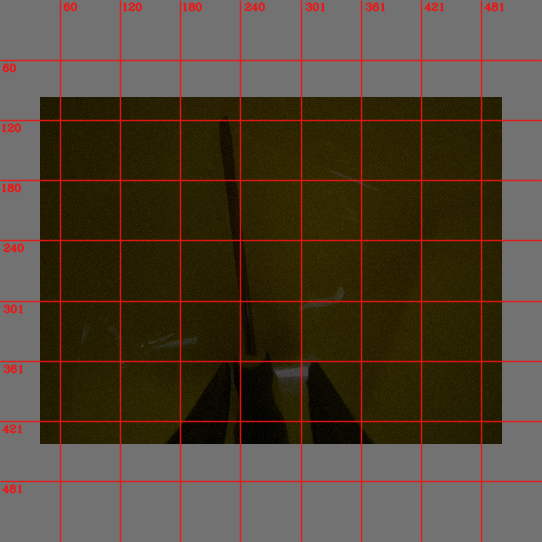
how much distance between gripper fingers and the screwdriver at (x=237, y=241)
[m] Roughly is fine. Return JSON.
{"estimate_m": 0.06}

